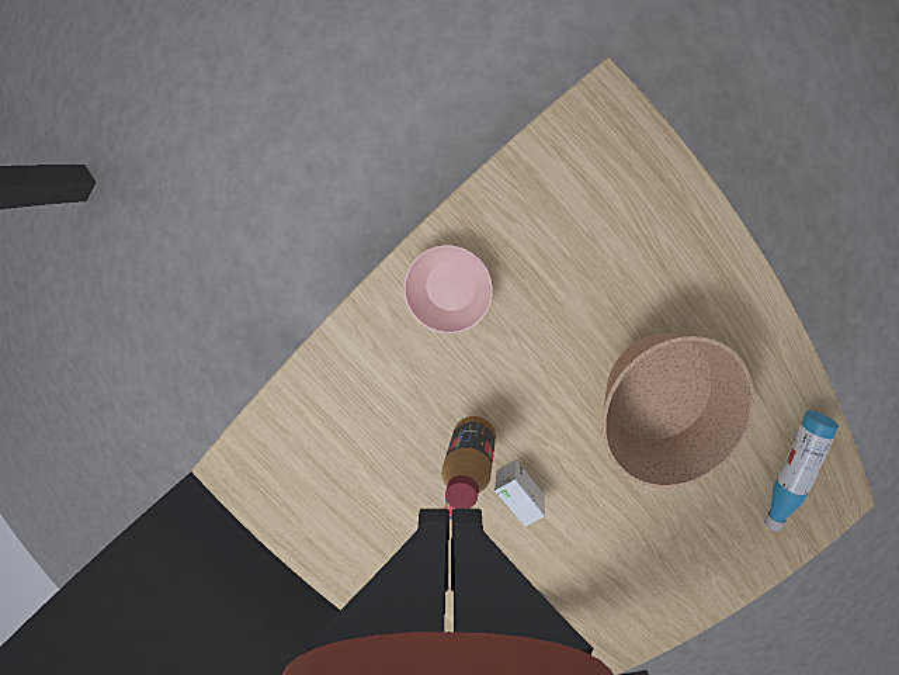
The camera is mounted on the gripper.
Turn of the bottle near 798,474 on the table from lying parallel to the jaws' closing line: 82 degrees
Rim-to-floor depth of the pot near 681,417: 70 mm
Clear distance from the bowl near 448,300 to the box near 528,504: 168 mm
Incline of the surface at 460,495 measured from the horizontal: 0 degrees
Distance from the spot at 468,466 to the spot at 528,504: 113 mm
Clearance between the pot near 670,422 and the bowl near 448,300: 139 mm
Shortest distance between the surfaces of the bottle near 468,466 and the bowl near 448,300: 104 mm
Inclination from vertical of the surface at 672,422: 90 degrees
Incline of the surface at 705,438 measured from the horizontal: 77 degrees
